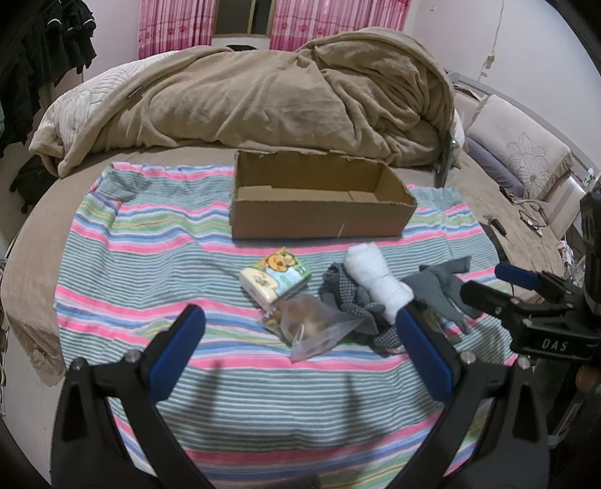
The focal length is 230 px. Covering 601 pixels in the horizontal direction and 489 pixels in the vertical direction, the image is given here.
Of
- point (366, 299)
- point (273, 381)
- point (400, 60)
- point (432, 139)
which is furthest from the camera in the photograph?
point (432, 139)

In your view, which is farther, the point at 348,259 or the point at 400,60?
the point at 400,60

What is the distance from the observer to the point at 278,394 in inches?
6.11

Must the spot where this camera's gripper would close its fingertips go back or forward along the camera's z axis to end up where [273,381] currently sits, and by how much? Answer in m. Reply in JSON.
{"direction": "forward", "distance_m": 0.030}

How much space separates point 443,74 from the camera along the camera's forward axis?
1.334 feet

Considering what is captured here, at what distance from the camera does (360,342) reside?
0.23 meters

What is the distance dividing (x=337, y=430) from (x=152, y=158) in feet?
1.94

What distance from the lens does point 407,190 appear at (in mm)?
322

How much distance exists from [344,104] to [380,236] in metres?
0.38

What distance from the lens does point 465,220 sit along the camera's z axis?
1.402 feet

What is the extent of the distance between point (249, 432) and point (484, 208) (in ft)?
2.77

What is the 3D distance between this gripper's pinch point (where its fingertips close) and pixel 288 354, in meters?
0.08

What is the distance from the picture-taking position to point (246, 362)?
167 mm

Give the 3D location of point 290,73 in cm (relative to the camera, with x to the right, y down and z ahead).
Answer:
(-2.3, -48.5, 52.9)

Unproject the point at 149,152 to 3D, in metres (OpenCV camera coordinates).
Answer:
(-0.367, -0.222, 0.448)

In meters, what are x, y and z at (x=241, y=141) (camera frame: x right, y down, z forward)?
(-0.137, -0.241, 0.498)

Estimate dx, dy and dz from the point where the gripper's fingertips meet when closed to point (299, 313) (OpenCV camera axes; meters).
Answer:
(0.001, 0.029, 0.072)

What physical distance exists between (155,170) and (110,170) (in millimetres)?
87

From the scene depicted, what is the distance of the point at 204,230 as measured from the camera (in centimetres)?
29.7

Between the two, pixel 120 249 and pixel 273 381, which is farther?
pixel 120 249

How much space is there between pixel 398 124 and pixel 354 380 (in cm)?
61.1

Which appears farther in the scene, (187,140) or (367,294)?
(187,140)

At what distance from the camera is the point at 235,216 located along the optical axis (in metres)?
0.26

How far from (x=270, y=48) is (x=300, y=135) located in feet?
8.22

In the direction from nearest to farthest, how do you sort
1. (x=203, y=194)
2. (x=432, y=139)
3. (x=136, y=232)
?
(x=136, y=232) → (x=203, y=194) → (x=432, y=139)

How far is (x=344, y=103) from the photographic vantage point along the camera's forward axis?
501mm

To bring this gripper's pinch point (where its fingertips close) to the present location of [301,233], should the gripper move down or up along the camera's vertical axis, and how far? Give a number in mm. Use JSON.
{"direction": "up", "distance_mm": 48}
